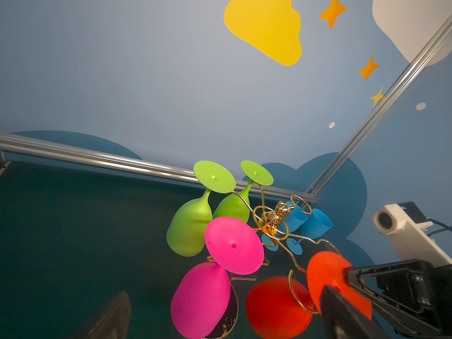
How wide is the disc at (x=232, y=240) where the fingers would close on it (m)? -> 0.073 m.
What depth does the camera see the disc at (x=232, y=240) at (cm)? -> 22.8 cm.
